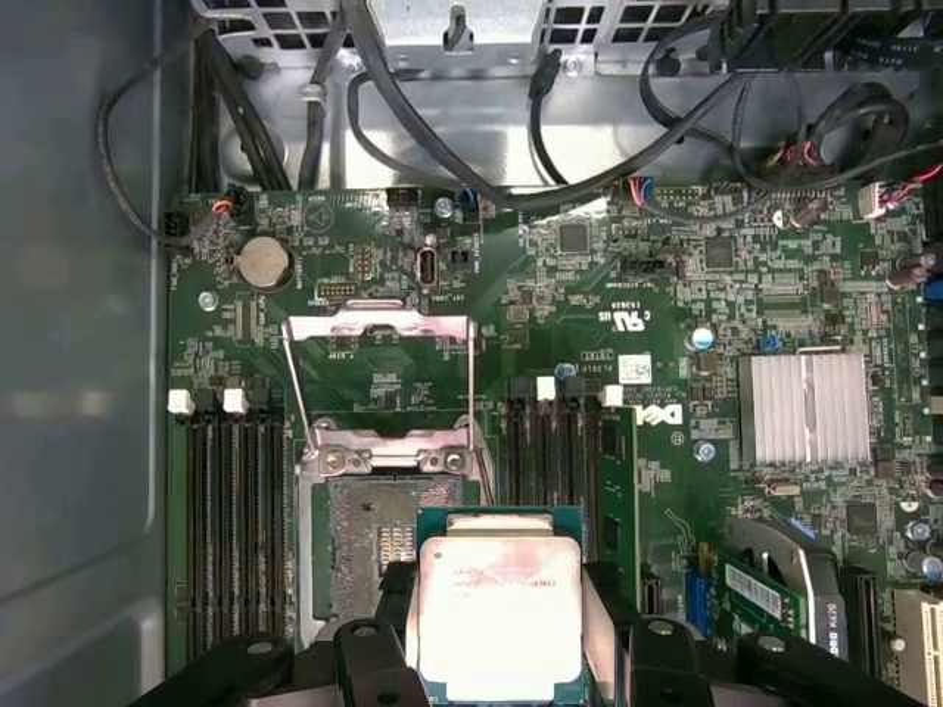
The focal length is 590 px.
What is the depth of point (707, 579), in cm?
21.0
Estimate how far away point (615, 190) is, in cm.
23.4
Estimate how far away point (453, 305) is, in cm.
23.1
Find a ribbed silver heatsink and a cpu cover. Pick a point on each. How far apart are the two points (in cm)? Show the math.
Ribbed silver heatsink: pixel (803, 408), depth ≈ 21.8 cm
Cpu cover: pixel (380, 315), depth ≈ 22.7 cm
Difference in the image plane ≈ 16.4 cm
Depth difference = 22.7 − 21.8 = 0.9 cm
Distance = √(difference in the image plane² + depth difference²) = √(16.4² + 0.9²) = 16.4 cm
